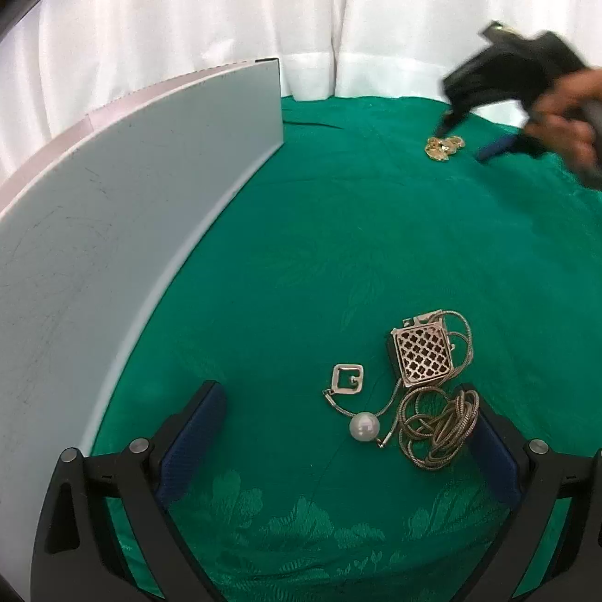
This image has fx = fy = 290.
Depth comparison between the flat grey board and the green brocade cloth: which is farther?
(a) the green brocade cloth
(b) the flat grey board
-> (a) the green brocade cloth
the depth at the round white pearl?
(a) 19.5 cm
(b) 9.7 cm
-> (b) 9.7 cm
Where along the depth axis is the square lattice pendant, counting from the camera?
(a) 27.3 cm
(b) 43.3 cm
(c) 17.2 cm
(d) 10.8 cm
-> (d) 10.8 cm
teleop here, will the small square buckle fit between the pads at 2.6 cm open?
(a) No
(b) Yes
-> (b) Yes
